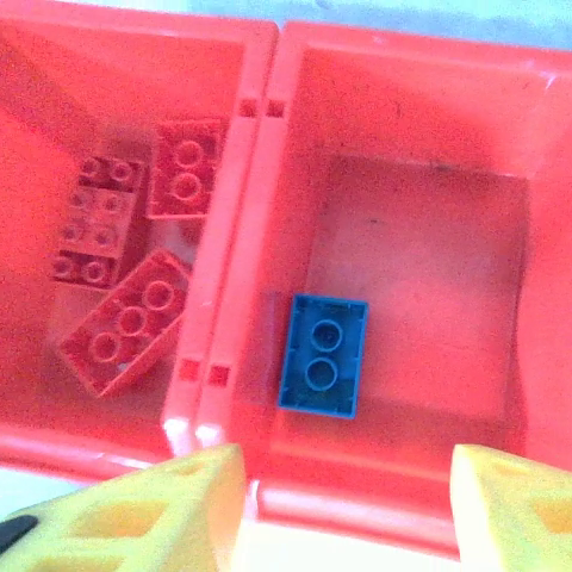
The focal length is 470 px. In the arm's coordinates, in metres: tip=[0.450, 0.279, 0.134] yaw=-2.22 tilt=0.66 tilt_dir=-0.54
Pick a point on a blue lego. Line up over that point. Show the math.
Blue lego: pixel (323, 355)
Spot straight below the gripper: (371, 425)
Offset right in the image ~ -0.019 m
Offset up in the image ~ 0.030 m
Image right, in the arm's axes = (cos(yaw), sin(yaw)) = (cos(-2.22), sin(-2.22)) = (-0.605, -0.797)
Image up, in the arm's axes = (-sin(yaw), cos(yaw)) = (0.797, -0.605)
Move = offset right * image right + offset up * image up = -0.019 * (-0.605, -0.797) + 0.030 * (0.797, -0.605) = (0.035, -0.003) m
Target = tip + move = (0.450, 0.279) + (0.035, -0.003) = (0.485, 0.276) m
Distance to move = sqrt(0.035**2 + (-0.003)**2) = 0.035 m
Lined up already (within 0.02 m)? 0.035 >= 0.02, so no
